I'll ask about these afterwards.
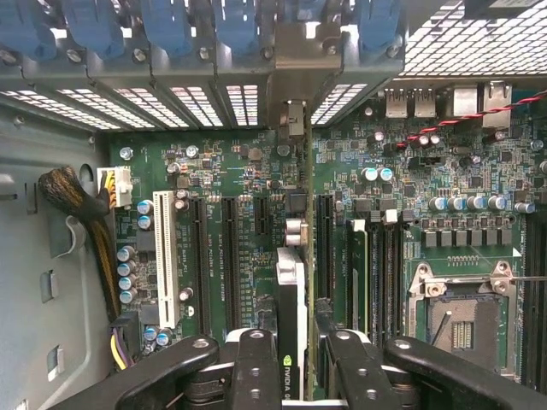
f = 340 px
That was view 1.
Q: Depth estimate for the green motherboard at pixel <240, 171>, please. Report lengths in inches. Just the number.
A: 8.6
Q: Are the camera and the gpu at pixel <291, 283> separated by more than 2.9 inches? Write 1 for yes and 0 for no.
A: 1
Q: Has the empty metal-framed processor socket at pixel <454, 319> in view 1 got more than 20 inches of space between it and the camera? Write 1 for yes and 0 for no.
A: 0
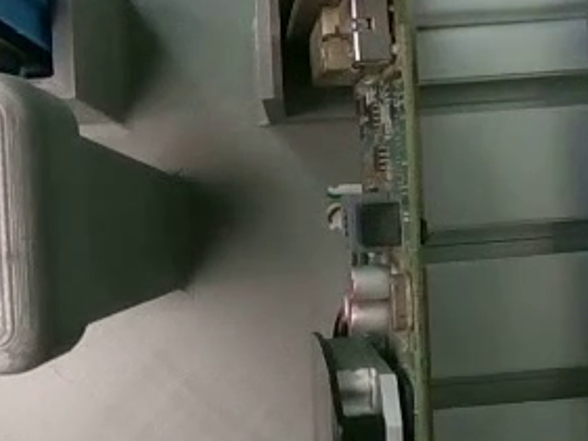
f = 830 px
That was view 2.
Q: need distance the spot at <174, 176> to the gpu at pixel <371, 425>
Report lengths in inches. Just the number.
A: 3.9
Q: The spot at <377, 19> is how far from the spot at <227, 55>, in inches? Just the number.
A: 3.5
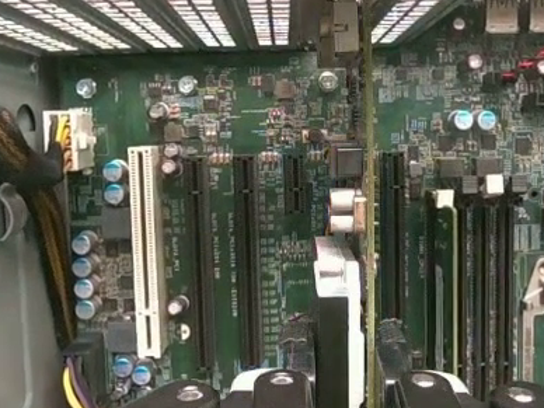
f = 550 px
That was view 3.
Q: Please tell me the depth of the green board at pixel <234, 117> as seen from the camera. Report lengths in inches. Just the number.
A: 9.1
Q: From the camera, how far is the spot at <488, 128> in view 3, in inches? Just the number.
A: 8.7
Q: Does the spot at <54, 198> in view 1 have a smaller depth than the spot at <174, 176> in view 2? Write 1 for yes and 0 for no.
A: 1
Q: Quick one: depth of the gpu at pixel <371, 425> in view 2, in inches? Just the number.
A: 5.5
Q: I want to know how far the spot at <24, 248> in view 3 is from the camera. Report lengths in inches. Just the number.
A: 8.6
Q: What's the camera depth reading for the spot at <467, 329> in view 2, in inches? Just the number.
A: 8.7
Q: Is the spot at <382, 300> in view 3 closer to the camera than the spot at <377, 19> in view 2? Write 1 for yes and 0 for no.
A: 0
